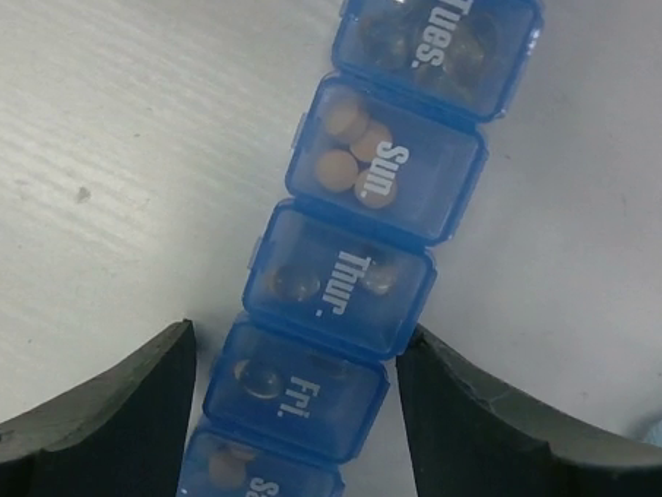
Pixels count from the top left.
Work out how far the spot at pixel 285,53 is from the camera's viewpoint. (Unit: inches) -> Approximately 5.4 inches.
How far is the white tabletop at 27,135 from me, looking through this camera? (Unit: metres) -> Approximately 0.137 metres.
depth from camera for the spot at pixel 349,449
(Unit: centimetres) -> Approximately 13.5 centimetres.
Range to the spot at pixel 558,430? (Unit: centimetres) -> Approximately 8.1 centimetres.
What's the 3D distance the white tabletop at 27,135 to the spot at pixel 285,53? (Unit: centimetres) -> Approximately 6.7 centimetres.
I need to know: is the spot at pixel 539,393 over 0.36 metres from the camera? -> No.
